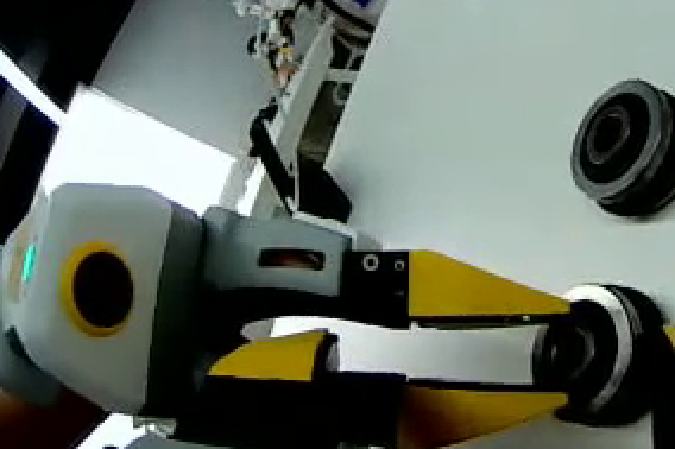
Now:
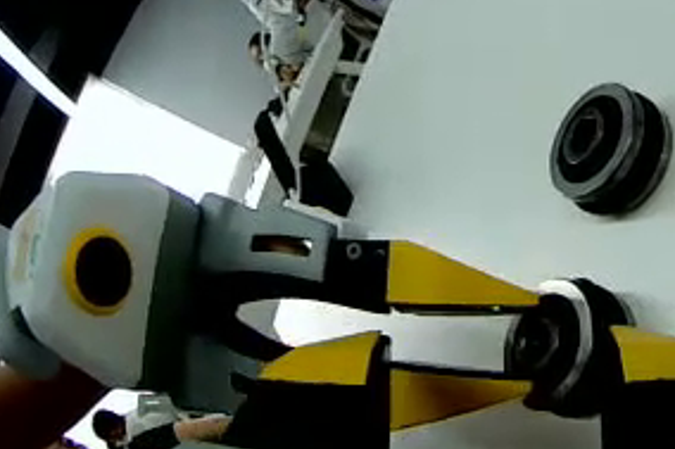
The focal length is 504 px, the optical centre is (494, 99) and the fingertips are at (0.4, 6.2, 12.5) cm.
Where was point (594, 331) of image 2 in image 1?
[632, 337]
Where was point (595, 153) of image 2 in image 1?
[621, 152]
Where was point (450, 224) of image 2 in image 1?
[457, 228]
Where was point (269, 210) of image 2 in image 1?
[275, 222]
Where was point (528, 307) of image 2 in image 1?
[559, 315]
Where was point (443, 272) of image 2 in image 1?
[467, 281]
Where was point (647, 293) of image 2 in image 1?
out of view
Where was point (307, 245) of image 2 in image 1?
[320, 258]
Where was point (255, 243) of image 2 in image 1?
[263, 258]
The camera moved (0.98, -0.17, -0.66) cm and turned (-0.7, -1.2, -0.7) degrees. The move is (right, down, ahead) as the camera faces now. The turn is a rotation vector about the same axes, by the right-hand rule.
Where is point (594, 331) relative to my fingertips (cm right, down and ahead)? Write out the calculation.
In image 1: (632, 337)
Lens distortion: too large to triangulate
Depth ~ 12.4 cm
Right of the camera ~ 2.7 cm
Down from the camera ~ 6.3 cm
From the fingertips = (right, down, depth) - fingertips = (2.7, 6.3, 12.4) - (0.4, 6.2, 12.5) = (2.3, 0.1, -0.1) cm
Would closing now pinch that exact spot? maybe
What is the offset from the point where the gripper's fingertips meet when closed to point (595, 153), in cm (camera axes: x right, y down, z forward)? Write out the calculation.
In image 1: (621, 152)
Lens distortion: small
Without the rotation = (621, 152) rotated by (0.7, 1.2, 0.7) degrees = (631, 148)
Parallax in x = 631 - 595 = 36 px
Pixels from centre = 631 - 494 = 137 px
Depth = (focal length * move right - pixels from centre * move ahead) / parallax = (504 * 0.98 - 137 * (-0.66)) / 36 = (493.92 - (-90.42)) / 36 = 584.34 / 36 = 16.2 cm
Right of the camera = (x - centre x) * depth / focal length = (595 - 494) * 16.2 / 504 = 3.2 cm
Down from the camera = (y - centre y) * depth / focal length = (153 - 99) * 16.2 / 504 = 1.7 cm
From the fingertips = (right, down, depth) - fingertips = (3.2, 1.7, 16.2) - (0.4, 6.2, 12.5) = (2.8, -4.5, 3.7) cm
Would closing now pinch that exact spot? no
